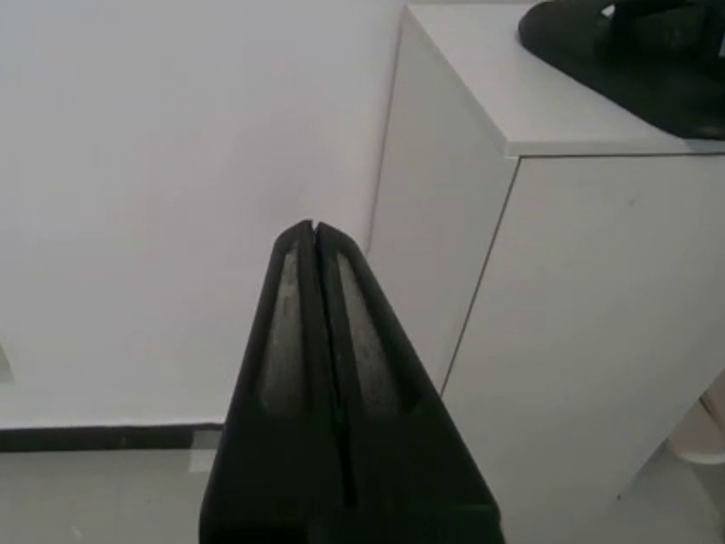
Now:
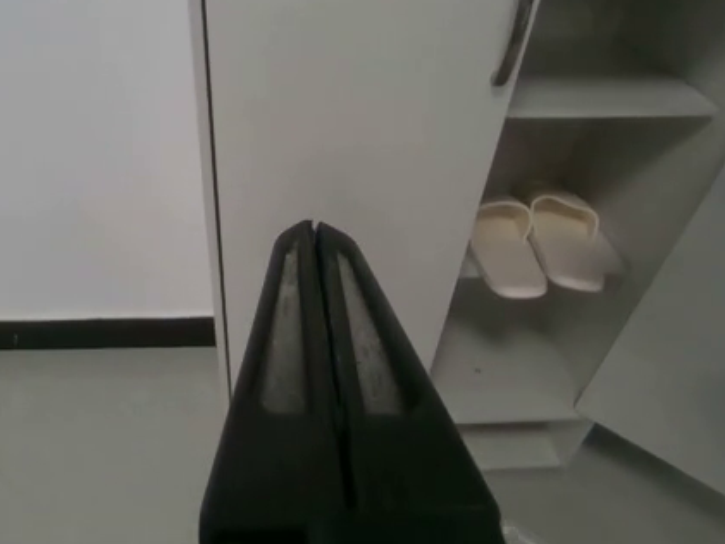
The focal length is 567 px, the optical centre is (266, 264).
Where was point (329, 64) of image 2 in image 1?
[611, 318]
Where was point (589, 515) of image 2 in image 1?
out of view
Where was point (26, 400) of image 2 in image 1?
[143, 509]
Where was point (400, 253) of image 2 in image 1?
[611, 447]
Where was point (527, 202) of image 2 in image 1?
hidden
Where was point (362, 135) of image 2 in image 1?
[617, 366]
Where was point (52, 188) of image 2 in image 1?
[189, 315]
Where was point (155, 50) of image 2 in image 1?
[322, 198]
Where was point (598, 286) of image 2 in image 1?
out of view
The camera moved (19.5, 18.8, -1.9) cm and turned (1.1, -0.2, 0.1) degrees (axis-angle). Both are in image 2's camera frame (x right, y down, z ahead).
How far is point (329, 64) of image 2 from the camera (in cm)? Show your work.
In image 1: (611, 318)
Lens distortion: small
Without the rotation = (611, 318) rotated by (-1.1, 0.2, -0.1) degrees = (615, 329)
Shift in x = 615 - 329 = 286 px
Pixels from centre = 615 - 266 = 349 px
Depth = (focal length × move right - pixels from centre × move ahead) / shift = (567 × 19.5 - 349 × (-1.9)) / 286 = (11056.5 - (-663.1)) / 286 = 11719.6 / 286 = 41.0 cm
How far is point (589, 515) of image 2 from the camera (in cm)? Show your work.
In image 1: out of view, so can't triangulate
Depth ≈ 78.3 cm
